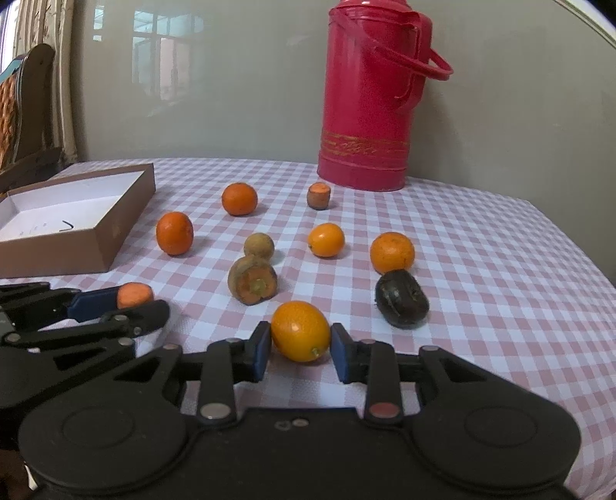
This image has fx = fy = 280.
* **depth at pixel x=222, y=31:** 0.431 metres.
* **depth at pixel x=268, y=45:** 0.442 metres.
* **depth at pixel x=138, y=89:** 0.516 metres.
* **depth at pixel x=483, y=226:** 0.347 metres.
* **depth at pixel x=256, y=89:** 0.496 metres.
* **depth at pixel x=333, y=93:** 0.383 metres.
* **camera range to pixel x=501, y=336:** 0.180 metres.
